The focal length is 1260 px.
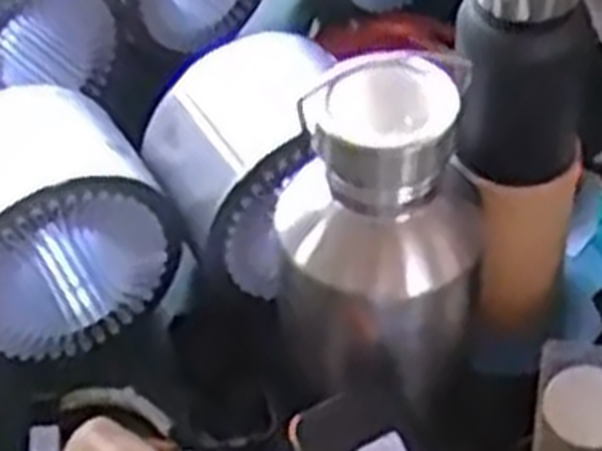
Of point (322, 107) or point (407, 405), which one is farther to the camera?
point (407, 405)

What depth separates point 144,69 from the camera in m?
1.043

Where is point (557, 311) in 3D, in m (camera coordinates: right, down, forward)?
(0.174, 0.058, 0.857)

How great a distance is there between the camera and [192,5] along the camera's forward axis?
104.9 cm

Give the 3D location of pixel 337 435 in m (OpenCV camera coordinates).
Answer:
(0.019, 0.114, 0.686)

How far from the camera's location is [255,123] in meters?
0.831

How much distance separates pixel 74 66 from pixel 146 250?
9.41 inches

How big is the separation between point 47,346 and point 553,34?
1.227 feet

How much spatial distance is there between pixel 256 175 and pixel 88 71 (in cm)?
28.5

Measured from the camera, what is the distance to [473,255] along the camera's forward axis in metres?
0.707

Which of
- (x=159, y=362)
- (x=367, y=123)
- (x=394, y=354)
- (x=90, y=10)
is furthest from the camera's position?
(x=90, y=10)

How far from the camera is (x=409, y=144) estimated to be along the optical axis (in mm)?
661

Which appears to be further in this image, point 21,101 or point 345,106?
point 21,101

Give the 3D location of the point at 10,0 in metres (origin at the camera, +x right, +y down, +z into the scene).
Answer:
(-0.213, -0.165, 0.917)

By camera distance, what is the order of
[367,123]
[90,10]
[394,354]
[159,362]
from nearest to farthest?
[367,123] < [394,354] < [159,362] < [90,10]

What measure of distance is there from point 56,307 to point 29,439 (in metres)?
0.085

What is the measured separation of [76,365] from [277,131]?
0.205 m

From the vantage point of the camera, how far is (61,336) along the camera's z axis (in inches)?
32.19

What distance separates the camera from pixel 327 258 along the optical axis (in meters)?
0.726

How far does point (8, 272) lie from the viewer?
762 mm

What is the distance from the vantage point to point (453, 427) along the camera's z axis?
760 millimetres

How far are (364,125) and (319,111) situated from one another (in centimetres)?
2.5

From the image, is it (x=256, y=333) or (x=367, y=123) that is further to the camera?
(x=256, y=333)
